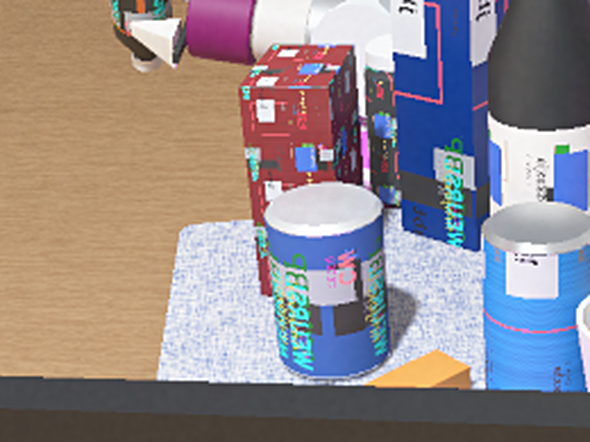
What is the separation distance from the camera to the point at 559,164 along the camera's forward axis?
837mm

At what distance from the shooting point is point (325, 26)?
4.076 feet

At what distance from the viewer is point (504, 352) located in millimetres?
789

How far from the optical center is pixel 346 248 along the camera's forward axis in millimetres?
833

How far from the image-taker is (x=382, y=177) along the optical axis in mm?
1097

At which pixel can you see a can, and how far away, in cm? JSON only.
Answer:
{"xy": [330, 279], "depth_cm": 83.9}

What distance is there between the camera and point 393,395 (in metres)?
0.434

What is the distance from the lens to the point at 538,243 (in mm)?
755

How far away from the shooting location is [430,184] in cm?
103.0
